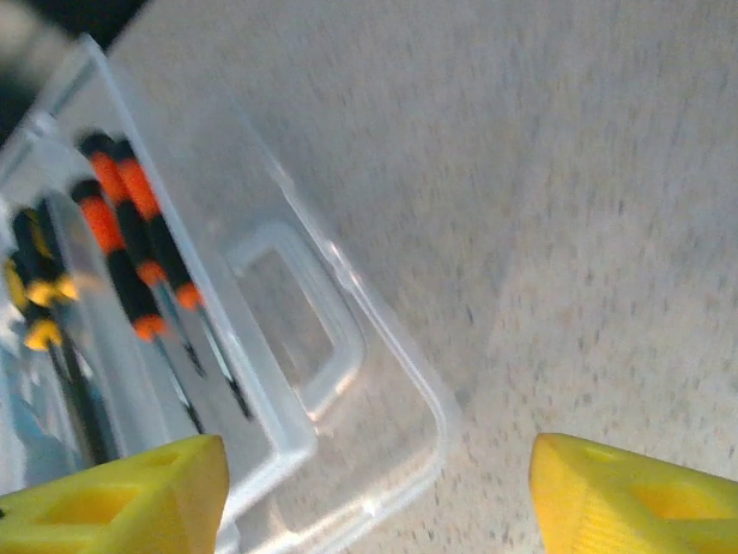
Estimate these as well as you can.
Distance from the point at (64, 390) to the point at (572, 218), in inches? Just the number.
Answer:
9.9
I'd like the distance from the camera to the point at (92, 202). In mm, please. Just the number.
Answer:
215
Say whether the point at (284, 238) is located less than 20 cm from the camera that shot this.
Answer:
nope
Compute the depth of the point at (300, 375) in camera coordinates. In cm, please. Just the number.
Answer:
28.4
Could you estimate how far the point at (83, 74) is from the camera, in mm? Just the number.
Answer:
236
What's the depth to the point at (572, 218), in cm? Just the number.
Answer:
22.5
